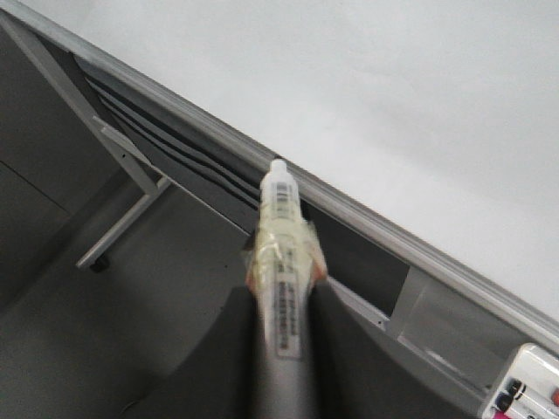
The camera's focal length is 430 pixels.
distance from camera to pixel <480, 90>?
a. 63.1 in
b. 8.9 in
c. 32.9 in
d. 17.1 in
b. 8.9 in
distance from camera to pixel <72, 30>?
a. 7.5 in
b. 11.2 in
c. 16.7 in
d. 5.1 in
c. 16.7 in
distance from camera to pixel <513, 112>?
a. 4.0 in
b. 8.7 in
b. 8.7 in
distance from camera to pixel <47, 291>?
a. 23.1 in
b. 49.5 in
b. 49.5 in
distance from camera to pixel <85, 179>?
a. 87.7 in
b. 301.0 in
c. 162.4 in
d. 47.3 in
d. 47.3 in
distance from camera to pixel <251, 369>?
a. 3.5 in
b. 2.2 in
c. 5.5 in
a. 3.5 in
